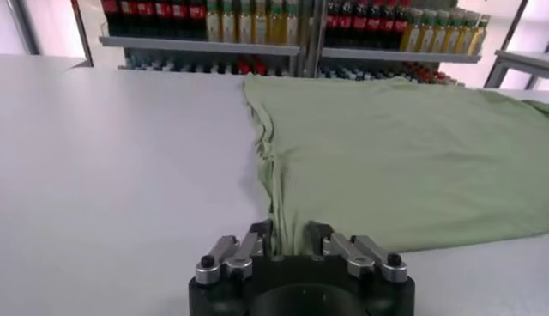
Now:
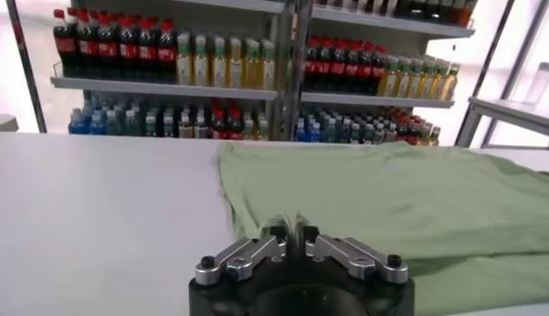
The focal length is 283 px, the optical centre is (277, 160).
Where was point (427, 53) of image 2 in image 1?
[458, 6]
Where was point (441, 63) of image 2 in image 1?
[470, 15]
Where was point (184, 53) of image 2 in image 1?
[212, 11]
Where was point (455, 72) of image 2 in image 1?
[484, 24]
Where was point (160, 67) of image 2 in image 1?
[192, 25]
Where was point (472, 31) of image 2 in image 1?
out of view
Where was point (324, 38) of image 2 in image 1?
out of view
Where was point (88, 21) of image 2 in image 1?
out of view
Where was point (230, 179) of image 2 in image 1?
[250, 98]
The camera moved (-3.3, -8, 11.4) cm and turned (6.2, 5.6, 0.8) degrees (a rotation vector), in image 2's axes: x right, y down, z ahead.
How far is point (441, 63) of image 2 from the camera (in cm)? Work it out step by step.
Match in image 1: (470, 15)
Lens distortion: small
Without the rotation = (470, 15) rotated by (-6.2, -5.6, -0.8) degrees = (423, 56)
Disparity in x = 423 − 441 = -18 px
Pixels from centre = 423 − 277 = 146 px
Depth = (focal length × move right − pixels from centre × move ahead) / disparity = (283 × (-3.3) − 146 × 11.4) / (-18) = (-933.9 − 1664.4) / (-18) = -2598.3 / (-18) = 144.4 cm
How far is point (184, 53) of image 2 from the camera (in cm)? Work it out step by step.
Match in image 1: (212, 11)
Lens distortion: small
Without the rotation = (212, 11) rotated by (-6.2, -5.6, -0.8) degrees = (184, 46)
Disparity in y = 46 − 53 = -7 px, too small to triangulate
Estimated depth ≈ 113.7 cm
